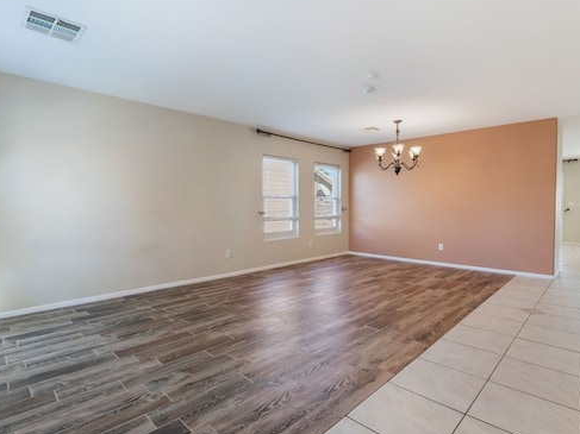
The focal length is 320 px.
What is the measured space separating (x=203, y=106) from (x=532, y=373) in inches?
173

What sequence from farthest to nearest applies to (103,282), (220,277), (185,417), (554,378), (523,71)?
(220,277)
(103,282)
(523,71)
(554,378)
(185,417)

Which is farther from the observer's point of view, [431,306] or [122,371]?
[431,306]

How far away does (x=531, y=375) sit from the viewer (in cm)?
216

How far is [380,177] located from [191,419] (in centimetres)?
605

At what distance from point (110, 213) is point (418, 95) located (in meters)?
4.01

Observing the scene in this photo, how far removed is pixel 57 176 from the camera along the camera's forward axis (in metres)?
3.58

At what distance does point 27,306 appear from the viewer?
346cm

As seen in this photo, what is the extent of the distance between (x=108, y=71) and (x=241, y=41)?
60.8 inches

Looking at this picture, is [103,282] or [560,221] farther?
[560,221]

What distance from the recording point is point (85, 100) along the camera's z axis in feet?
12.3

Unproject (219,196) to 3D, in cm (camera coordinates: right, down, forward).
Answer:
(-110, -32, 505)

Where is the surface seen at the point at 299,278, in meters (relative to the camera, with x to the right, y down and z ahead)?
(0.15, 0.96, 5.02)

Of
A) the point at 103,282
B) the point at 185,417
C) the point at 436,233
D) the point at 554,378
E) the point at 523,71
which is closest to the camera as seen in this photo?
the point at 185,417

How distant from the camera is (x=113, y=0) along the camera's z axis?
2104mm

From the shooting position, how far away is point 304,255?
6531mm

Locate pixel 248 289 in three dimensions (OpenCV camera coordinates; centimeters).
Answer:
(-57, 99, 440)

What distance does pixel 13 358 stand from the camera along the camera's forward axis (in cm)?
247

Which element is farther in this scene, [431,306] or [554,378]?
[431,306]

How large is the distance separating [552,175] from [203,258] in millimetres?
5456

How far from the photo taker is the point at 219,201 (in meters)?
5.05

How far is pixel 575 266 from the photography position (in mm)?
5873

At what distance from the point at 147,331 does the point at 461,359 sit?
267 cm
